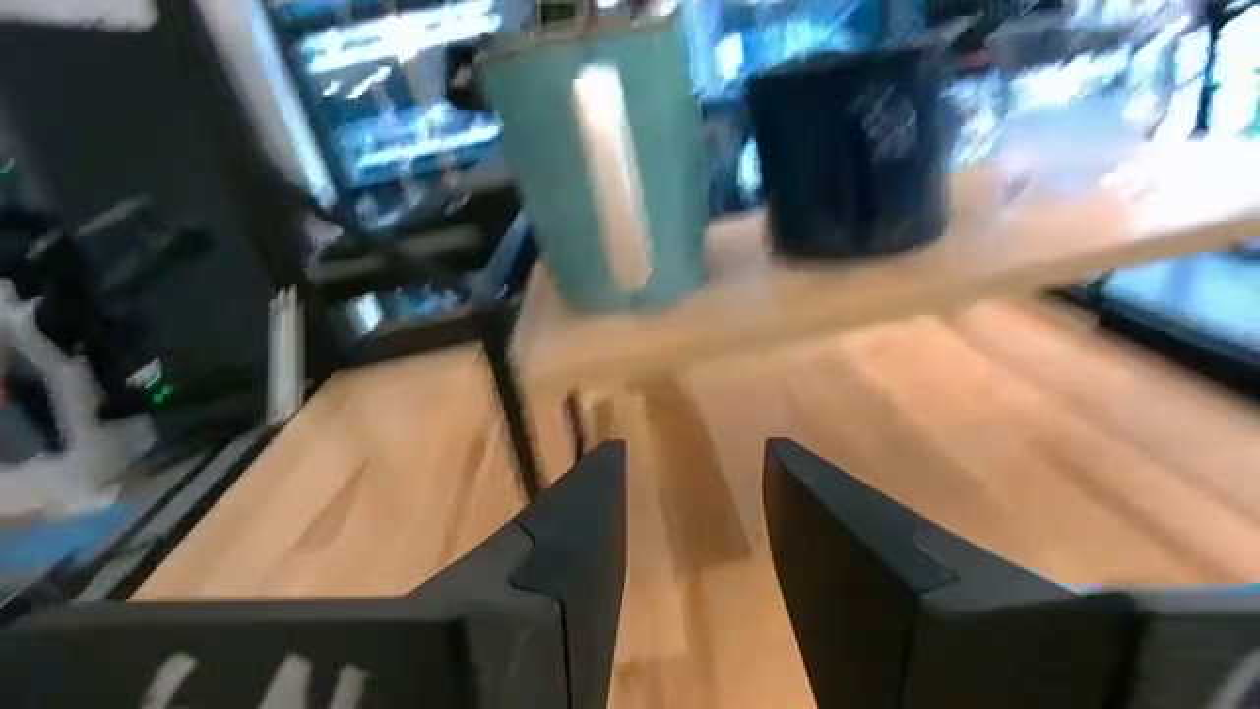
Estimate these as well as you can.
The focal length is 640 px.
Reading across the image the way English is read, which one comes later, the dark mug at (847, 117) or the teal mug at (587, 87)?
the dark mug
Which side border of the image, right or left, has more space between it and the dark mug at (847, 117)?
left
